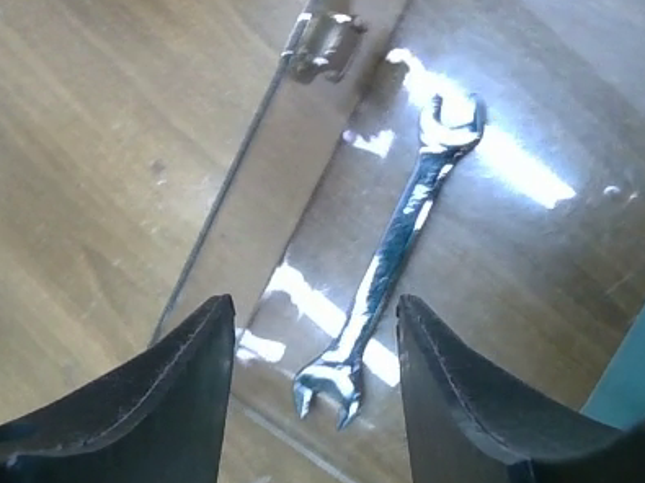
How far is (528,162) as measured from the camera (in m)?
0.250

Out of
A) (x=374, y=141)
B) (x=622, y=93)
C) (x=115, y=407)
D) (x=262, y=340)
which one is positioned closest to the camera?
(x=115, y=407)

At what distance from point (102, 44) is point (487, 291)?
21.5cm

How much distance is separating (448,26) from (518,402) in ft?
0.676

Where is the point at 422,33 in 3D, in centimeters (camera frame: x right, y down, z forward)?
(4.1, -8.6, 26.1)

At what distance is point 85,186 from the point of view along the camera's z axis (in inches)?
12.54

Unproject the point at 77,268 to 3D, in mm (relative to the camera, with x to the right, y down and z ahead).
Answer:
(-122, 13, 323)

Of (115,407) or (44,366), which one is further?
(44,366)

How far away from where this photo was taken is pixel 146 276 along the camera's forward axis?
1.017ft

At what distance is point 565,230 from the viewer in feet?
0.810

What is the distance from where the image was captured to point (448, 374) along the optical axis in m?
0.095

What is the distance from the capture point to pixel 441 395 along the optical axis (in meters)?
0.088

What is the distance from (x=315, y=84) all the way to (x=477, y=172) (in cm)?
8.0

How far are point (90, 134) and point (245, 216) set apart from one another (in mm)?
93

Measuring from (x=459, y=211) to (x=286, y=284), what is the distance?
8.3 cm

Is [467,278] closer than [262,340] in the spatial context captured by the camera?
Yes

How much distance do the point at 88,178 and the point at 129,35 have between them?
7.2 centimetres

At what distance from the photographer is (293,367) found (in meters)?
0.288

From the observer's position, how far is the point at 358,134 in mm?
272

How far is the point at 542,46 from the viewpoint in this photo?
0.805ft

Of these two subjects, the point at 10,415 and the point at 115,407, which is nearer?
the point at 115,407

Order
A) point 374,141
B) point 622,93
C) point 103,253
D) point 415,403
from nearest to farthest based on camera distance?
point 415,403 < point 622,93 < point 374,141 < point 103,253

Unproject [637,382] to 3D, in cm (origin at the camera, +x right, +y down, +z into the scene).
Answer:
(11.8, 5.3, 23.7)
